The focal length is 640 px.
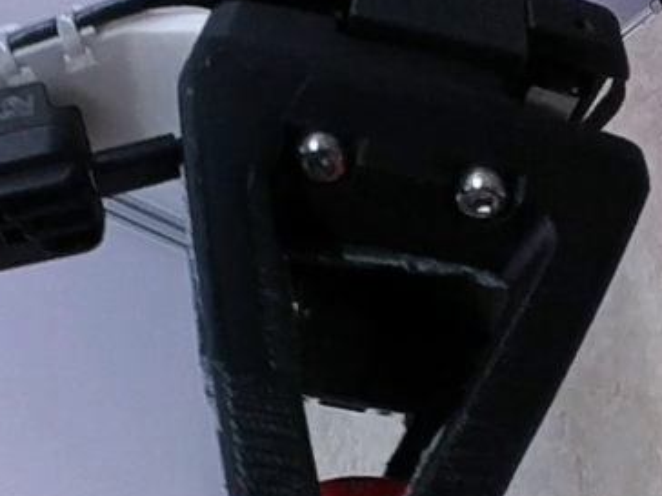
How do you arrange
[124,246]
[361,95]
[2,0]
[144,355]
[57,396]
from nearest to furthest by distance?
[361,95]
[2,0]
[57,396]
[144,355]
[124,246]

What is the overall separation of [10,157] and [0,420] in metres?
0.655

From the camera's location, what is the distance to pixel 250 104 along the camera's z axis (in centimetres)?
8.1

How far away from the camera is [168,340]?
814mm

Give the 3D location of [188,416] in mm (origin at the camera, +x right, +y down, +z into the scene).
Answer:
(-181, 211, 778)

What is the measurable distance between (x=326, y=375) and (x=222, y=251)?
3.7 cm

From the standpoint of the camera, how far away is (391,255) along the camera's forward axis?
9.3 cm

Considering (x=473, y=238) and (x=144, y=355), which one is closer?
(x=473, y=238)

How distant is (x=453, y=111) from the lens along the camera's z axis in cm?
8.2

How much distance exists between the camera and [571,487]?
349mm

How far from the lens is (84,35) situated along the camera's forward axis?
0.376 ft

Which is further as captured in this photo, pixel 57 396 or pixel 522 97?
pixel 57 396

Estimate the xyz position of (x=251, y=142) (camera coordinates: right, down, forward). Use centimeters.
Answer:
(-1.0, -1.3, 8.1)

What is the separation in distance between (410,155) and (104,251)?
2.627 feet

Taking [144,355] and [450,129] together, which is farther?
[144,355]

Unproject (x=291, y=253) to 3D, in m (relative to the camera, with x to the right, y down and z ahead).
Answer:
(-0.006, 0.001, 0.094)

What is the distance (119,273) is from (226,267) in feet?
2.577

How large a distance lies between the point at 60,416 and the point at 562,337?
717 mm

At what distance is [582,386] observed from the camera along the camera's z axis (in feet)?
1.238

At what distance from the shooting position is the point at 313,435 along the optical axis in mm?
643

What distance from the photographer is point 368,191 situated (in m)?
0.086

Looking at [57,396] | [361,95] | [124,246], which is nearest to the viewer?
[361,95]

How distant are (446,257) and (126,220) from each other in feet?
2.693
